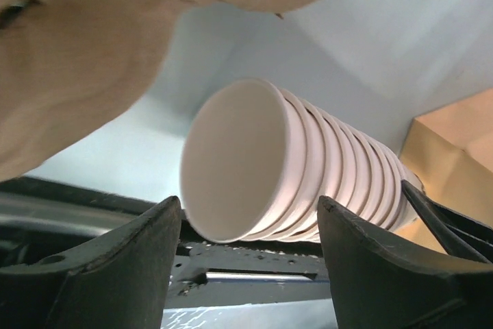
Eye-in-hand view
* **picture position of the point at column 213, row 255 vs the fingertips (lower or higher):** Lower.
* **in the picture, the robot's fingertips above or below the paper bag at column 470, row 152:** Below.
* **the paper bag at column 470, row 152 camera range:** 23.8 cm.
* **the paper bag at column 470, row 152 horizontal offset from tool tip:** Right by 18.1 cm.
